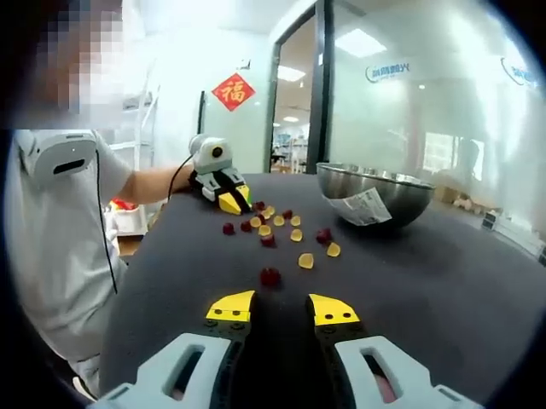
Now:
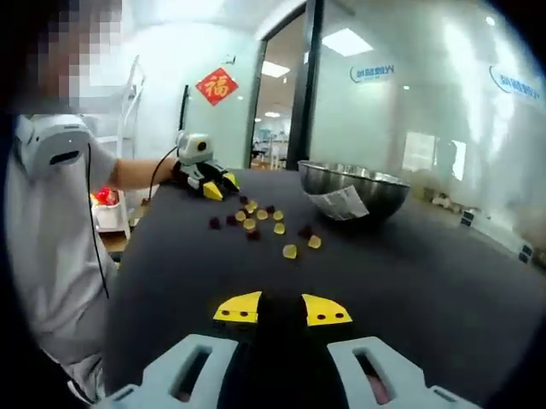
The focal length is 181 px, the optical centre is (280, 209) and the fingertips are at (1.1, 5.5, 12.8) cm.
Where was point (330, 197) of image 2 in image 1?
[351, 201]
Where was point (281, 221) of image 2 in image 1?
[298, 228]
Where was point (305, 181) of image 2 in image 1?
[324, 185]
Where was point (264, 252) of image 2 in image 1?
[279, 260]
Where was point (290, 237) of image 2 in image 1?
[307, 244]
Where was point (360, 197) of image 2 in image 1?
[382, 200]
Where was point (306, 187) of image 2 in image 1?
[325, 191]
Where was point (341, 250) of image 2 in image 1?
[361, 258]
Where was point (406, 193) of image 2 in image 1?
[431, 195]
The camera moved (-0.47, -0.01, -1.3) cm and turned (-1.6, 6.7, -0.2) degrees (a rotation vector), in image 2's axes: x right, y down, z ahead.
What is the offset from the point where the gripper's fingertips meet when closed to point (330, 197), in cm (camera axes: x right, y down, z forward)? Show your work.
Match in image 1: (351, 201)
Lens distortion: small
With the camera's turn undone = (351, 201) rotated by (1.6, -6.7, 0.2) degrees = (328, 197)
Parallax in x = 328 − 330 = -2 px, too small to triangulate
Depth ≈ 23.3 cm
Right of the camera ≈ 6.7 cm
Down from the camera ≈ -1.6 cm
Offset = (right, down, depth) − fingertips = (6.7, -1.6, 23.3) − (1.1, 5.5, 12.8) = (5.6, -7.1, 10.5) cm
Would closing now pinch that exact spot? no
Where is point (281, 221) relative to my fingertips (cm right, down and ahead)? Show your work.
Match in image 1: (298, 228)
Lens distortion: small
With the camera's turn undone = (298, 228) rotated by (1.6, -6.7, 0.2) degrees = (277, 223)
Parallax in x = 277 − 281 = -4 px, too small to triangulate
Depth ≈ 26.7 cm
Right of the camera = (x − centre x) × depth / focal length = (281 − 280) × 26.7 / 181 = 0.1 cm
Down from the camera = (y − centre y) × depth / focal length = (221 − 209) × 26.7 / 181 = 1.8 cm
Offset = (right, down, depth) − fingertips = (0.1, 1.8, 26.7) − (1.1, 5.5, 12.8) = (-1.0, -3.7, 13.9) cm
Would closing now pinch that exact spot? no
